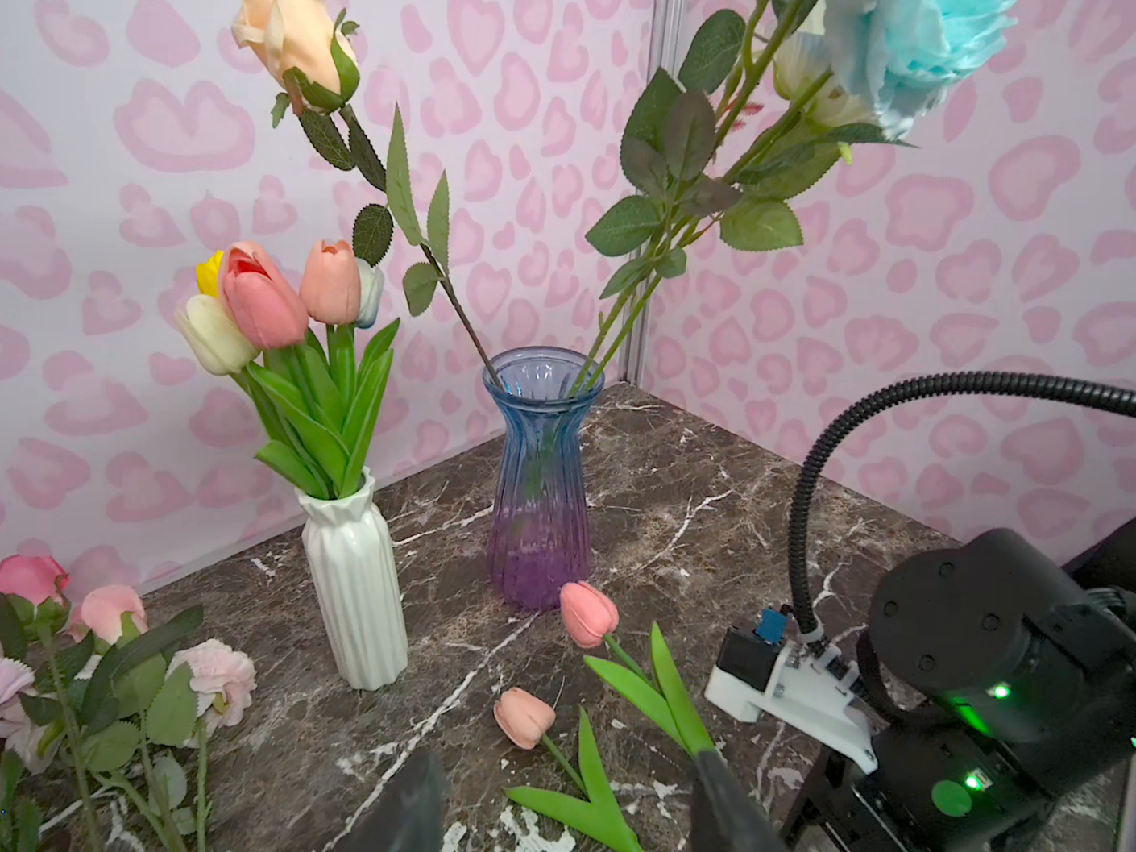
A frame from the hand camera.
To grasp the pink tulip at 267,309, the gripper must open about 1.2 in.
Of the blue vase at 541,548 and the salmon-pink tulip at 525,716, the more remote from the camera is the blue vase.
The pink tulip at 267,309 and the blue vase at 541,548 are 11.8 in apart.
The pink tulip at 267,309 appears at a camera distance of 10.3 in.
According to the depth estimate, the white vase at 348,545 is 14.9 in from the camera.
